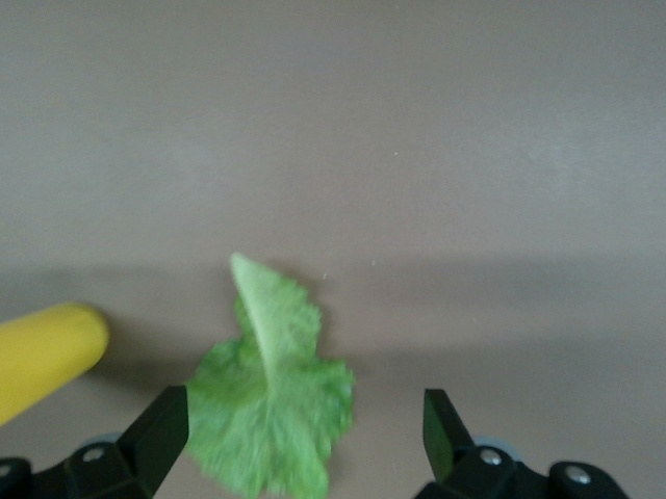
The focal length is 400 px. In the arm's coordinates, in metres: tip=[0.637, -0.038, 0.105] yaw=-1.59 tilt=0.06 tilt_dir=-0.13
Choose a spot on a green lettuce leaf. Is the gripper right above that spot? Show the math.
Green lettuce leaf: pixel (269, 404)
Going straight down, the gripper lands at: (316, 337)
Error right in the image ≈ -0.030 m
Error up in the image ≈ -0.043 m
Image right, in the arm's axes = (cos(yaw), sin(yaw)) = (cos(-1.59), sin(-1.59)) = (-0.019, -1.000)
Image up, in the arm's axes = (-sin(yaw), cos(yaw)) = (1.000, -0.019)
Move = error right * image right + error up * image up = -0.030 * (-0.019, -1.000) + (-0.043) * (1.000, -0.019) = (-0.042, 0.031) m
New position = tip + move = (0.637, -0.038) + (-0.042, 0.031) = (0.595, -0.007) m
Distance to move = sqrt((-0.042)^2 + 0.031^2) = 0.052 m
Lined up (within 0.02 m)? 0.052 >= 0.02, so no
